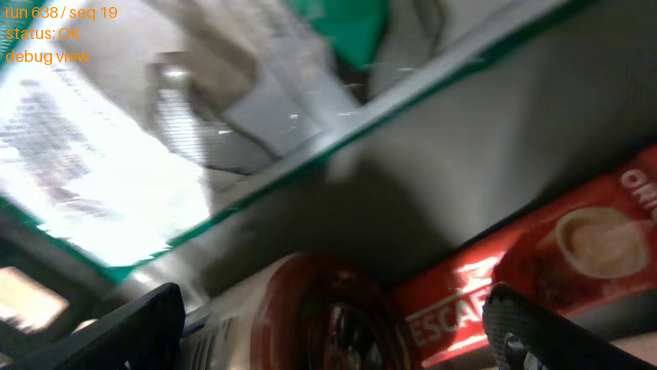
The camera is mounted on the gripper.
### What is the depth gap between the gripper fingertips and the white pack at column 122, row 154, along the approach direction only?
Approximately 13 mm

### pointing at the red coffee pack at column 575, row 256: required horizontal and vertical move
64 mm to the right, 18 mm up

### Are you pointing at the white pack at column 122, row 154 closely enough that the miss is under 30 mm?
No

